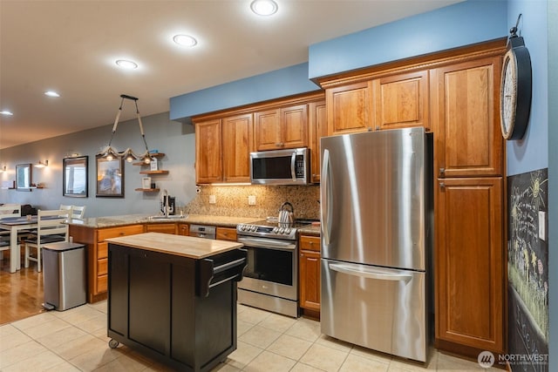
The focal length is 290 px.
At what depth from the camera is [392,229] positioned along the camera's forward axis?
7.23 ft

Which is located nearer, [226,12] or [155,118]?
[226,12]

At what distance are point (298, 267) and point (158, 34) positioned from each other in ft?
8.21

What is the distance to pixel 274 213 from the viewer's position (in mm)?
3834

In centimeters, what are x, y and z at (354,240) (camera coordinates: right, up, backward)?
(61, -44, -235)

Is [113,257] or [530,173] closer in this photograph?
[530,173]

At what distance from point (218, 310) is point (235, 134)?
2340mm

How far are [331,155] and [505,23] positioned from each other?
1471 mm

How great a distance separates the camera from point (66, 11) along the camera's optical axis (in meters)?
2.18

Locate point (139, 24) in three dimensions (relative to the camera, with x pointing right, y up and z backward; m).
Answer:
(-1.14, 1.32, -2.36)

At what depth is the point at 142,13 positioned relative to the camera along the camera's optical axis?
2.21 metres

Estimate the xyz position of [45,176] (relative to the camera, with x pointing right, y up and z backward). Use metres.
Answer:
(-6.04, 0.25, -7.48)

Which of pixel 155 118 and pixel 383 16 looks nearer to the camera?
pixel 383 16

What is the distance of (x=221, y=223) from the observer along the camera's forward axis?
3486 mm

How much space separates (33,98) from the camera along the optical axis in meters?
4.24

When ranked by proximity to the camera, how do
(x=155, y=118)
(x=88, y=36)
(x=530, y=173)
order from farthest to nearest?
(x=155, y=118) → (x=88, y=36) → (x=530, y=173)

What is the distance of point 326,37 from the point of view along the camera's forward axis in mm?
2582

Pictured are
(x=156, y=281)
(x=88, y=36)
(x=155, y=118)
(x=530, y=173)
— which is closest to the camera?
(x=530, y=173)

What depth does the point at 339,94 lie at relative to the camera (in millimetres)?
2666

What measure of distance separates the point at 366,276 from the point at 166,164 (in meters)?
3.91

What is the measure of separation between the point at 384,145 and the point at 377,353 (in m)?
1.67

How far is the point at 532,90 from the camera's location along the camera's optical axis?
1470 millimetres

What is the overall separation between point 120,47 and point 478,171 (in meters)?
3.25
